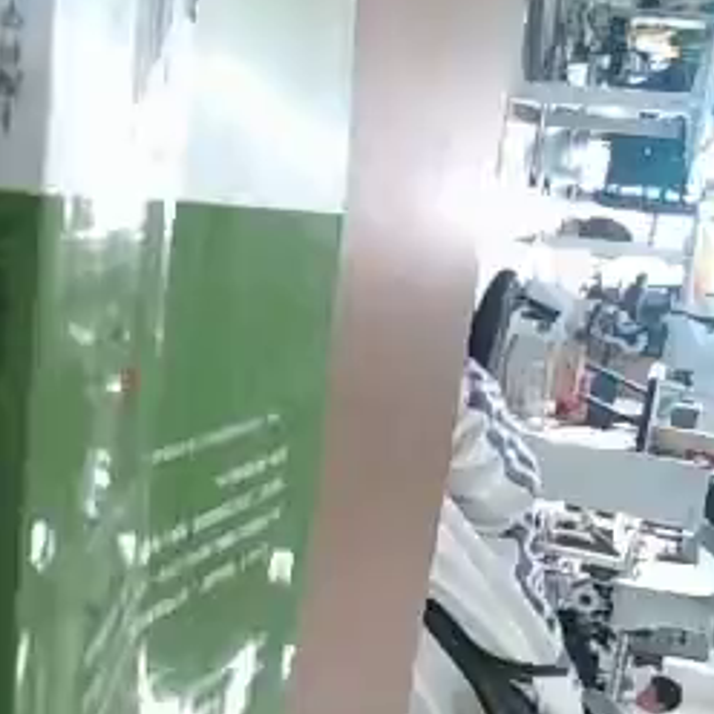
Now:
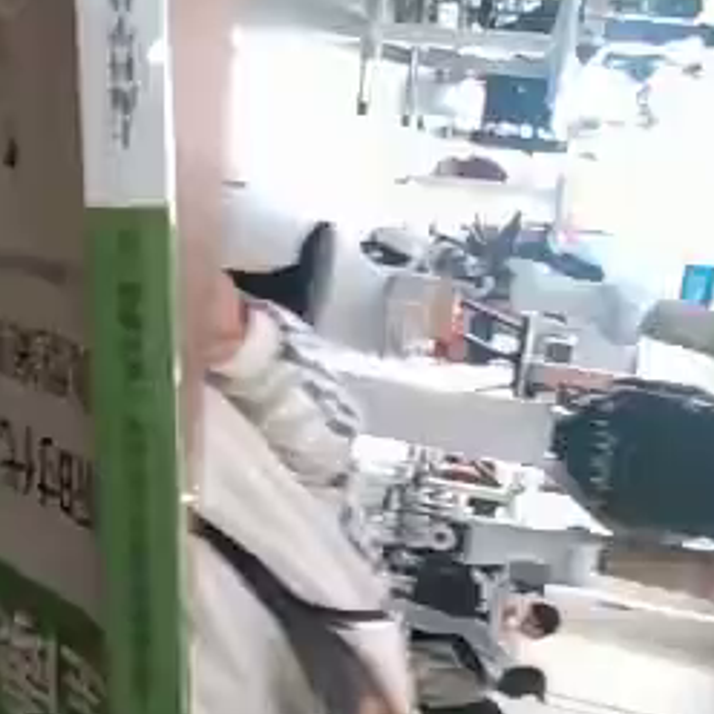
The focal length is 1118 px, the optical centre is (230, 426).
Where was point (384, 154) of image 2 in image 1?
[506, 212]
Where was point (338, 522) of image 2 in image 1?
[515, 574]
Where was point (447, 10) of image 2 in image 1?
[577, 70]
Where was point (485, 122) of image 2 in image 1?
[608, 182]
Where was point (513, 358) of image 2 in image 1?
[638, 422]
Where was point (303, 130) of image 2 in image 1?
hidden
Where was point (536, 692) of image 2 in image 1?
out of view
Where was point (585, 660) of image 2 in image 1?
out of view
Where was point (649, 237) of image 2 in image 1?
out of view
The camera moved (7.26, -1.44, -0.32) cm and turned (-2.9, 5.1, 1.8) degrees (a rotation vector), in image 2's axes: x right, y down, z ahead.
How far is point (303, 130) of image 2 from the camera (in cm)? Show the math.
Same point in image 1: hidden, so can't triangulate
Depth ≈ 374.2 cm
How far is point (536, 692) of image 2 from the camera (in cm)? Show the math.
Same point in image 1: out of view, so can't triangulate
Depth ≈ 637.5 cm
